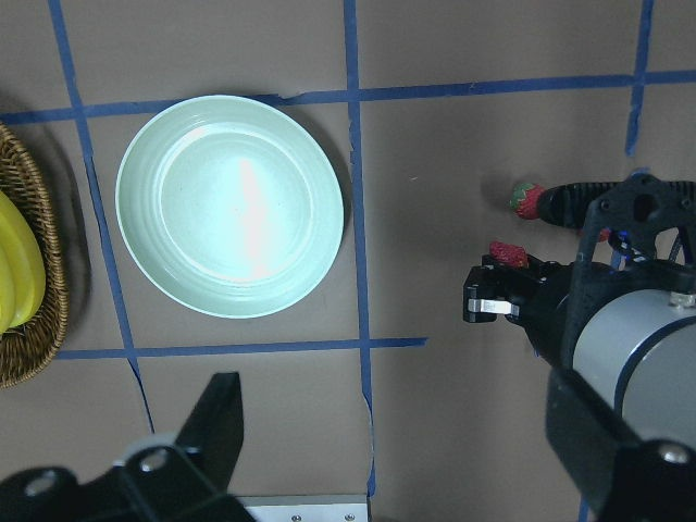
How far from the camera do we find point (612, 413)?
117mm

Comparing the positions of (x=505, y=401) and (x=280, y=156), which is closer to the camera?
(x=280, y=156)

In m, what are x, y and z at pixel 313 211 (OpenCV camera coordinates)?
(-0.038, -0.042, 0.454)

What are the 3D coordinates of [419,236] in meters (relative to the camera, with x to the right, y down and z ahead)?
(0.057, -0.021, 0.470)

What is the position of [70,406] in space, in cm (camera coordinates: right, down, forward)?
(-30.4, 15.6, 53.8)

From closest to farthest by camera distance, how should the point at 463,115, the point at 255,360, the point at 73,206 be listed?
the point at 463,115
the point at 73,206
the point at 255,360

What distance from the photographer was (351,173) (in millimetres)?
451

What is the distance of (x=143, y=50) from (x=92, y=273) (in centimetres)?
21.2

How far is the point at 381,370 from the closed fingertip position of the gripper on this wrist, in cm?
36.7

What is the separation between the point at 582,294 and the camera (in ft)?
0.871

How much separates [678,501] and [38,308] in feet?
1.690

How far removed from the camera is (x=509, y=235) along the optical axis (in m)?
0.468

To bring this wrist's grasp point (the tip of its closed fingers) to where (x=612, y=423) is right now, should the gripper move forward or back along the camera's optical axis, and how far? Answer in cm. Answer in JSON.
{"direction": "back", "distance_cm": 4.6}

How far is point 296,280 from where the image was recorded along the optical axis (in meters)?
0.470

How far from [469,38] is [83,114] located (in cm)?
33.2

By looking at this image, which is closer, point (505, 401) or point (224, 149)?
point (224, 149)

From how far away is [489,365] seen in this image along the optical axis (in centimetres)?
51.4

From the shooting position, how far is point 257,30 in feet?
1.355

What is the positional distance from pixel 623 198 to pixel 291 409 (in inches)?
15.36

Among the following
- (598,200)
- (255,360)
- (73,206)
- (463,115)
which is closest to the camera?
(598,200)

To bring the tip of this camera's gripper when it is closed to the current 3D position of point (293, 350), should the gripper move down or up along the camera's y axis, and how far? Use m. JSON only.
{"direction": "down", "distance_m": 0.054}

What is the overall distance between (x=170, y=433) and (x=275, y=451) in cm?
11.5

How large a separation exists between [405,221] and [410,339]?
0.122 meters

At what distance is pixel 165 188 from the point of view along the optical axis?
45.1cm

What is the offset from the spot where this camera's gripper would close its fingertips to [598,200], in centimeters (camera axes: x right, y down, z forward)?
(11.4, -6.9, 10.5)

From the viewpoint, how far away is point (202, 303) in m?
0.472
